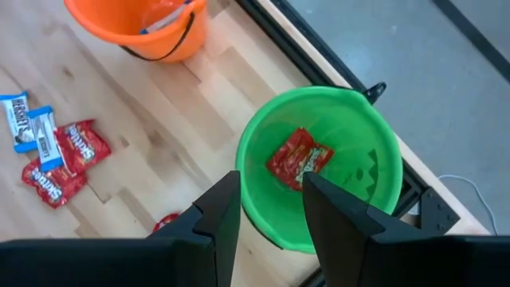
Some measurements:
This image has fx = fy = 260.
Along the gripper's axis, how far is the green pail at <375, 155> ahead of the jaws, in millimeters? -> 168mm.
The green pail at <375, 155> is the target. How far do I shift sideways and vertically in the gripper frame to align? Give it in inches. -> Move 4.9in to the right and 2.4in down.
